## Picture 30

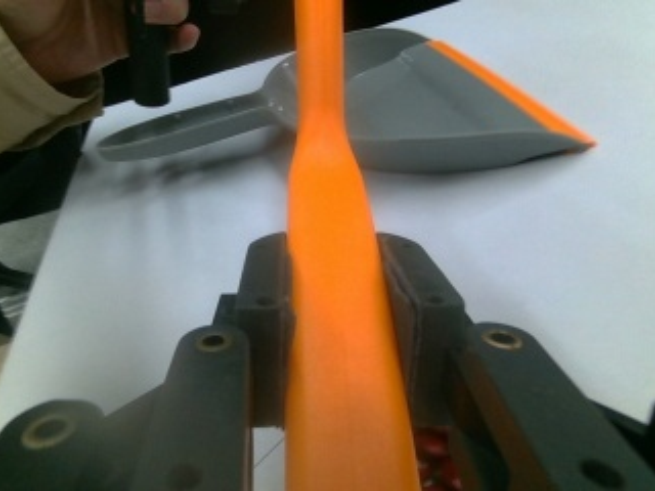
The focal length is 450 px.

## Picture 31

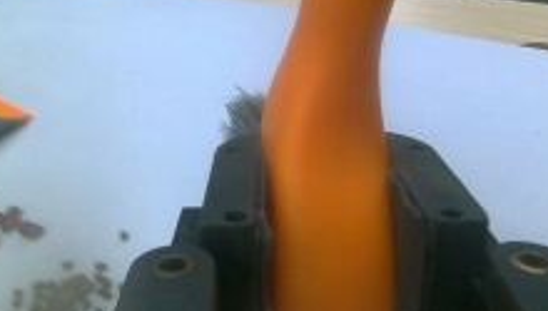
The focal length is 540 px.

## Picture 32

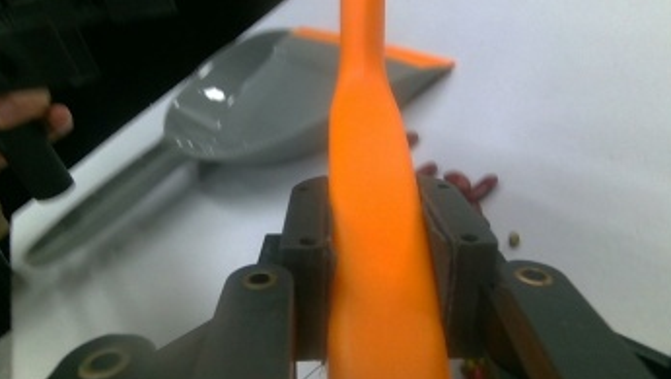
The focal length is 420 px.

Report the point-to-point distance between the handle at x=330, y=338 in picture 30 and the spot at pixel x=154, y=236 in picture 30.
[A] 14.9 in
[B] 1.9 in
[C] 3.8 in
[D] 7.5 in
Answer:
D
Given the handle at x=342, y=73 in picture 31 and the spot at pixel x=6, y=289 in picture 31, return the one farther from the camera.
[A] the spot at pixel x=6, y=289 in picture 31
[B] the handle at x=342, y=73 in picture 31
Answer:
A
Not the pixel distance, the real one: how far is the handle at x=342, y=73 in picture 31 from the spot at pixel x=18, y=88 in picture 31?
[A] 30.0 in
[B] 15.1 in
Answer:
B
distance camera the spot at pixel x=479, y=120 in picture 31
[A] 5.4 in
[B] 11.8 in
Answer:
B
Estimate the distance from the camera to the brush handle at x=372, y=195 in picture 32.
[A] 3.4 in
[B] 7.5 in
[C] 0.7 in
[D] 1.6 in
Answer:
A
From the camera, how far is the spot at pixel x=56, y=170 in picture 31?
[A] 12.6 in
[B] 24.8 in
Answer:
A
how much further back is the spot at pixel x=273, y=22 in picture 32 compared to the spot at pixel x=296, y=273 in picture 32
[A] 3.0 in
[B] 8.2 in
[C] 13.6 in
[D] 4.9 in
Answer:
C
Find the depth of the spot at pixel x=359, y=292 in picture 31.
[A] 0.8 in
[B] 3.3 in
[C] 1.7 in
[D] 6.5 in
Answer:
B
